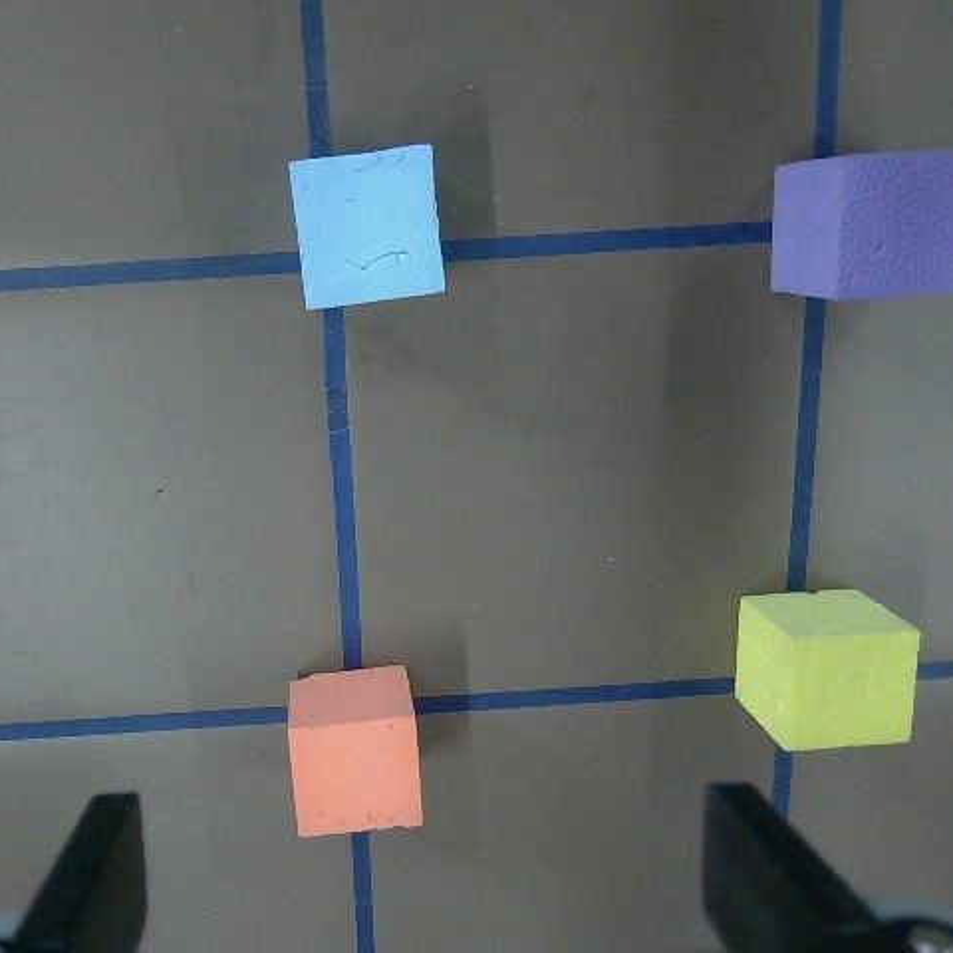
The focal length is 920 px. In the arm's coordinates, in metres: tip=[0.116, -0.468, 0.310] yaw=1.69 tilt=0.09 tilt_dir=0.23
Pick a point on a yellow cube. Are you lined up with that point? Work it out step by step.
Yellow cube: pixel (826, 670)
Going straight down, the gripper lands at: (368, 478)
Error right in the image ≈ 0.214 m
Error up in the image ≈ -0.086 m
Image right, in the arm's axes = (cos(yaw), sin(yaw)) = (cos(1.69), sin(1.69)) = (-0.119, 0.993)
Image up, in the arm's axes = (-sin(yaw), cos(yaw)) = (-0.993, -0.119)
Move = error right × image right + error up × image up = 0.214 × (-0.119, 0.993) + (-0.086) × (-0.993, -0.119) = (0.060, 0.223) m
Target = tip + move = (0.116, -0.468) + (0.060, 0.223) = (0.176, -0.245) m
Length of the move = √(0.060² + 0.223²) = 0.231 m
Lined up (within 0.02 m)? 0.231 ≥ 0.02, so no
